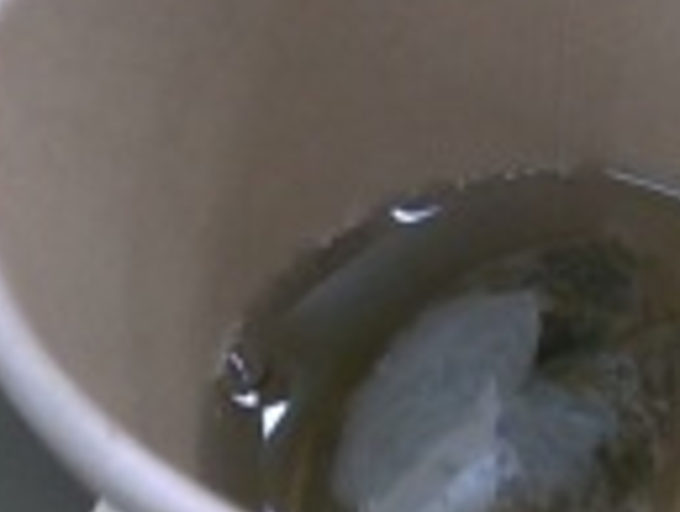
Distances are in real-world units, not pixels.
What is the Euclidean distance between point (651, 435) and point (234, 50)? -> around 1.9 in
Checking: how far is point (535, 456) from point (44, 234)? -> around 1.7 in
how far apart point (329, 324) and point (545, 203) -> around 1.3 in
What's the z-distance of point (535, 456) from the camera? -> around 3.4 in
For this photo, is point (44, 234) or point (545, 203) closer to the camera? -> point (44, 234)
